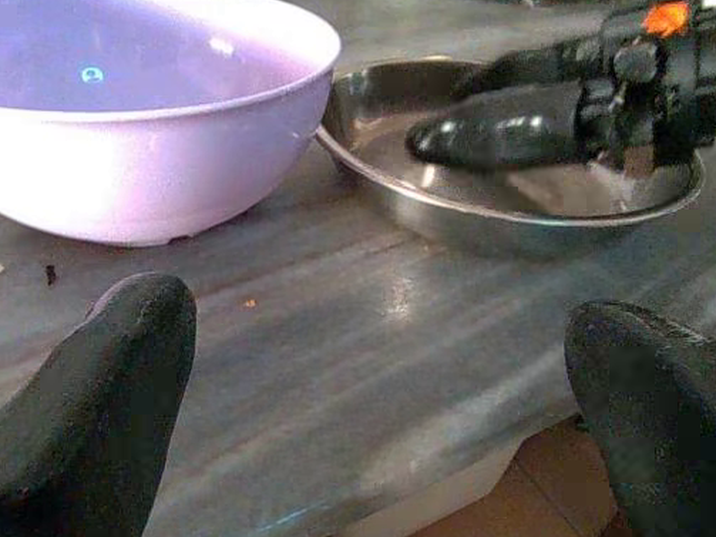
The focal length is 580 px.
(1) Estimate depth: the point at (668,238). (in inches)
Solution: The estimated depth of the point at (668,238) from the camera is 8.8 inches.
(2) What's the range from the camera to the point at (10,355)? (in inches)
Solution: The point at (10,355) has a depth from the camera of 5.8 inches.
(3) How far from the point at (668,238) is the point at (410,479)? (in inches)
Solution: The straight-line distance between the point at (410,479) and the point at (668,238) is 5.9 inches.
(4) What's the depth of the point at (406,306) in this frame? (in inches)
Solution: The point at (406,306) has a depth from the camera of 7.1 inches.
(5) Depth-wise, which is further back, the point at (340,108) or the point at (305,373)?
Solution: Of the point at (340,108) and the point at (305,373), the one with the larger depth is the point at (340,108).
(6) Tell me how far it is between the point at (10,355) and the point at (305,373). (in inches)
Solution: In the real scene, the point at (10,355) and the point at (305,373) are separated by 3.1 inches, point to point.
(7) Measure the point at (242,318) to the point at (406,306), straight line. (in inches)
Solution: Going straight from the point at (242,318) to the point at (406,306) covers 2.0 inches.
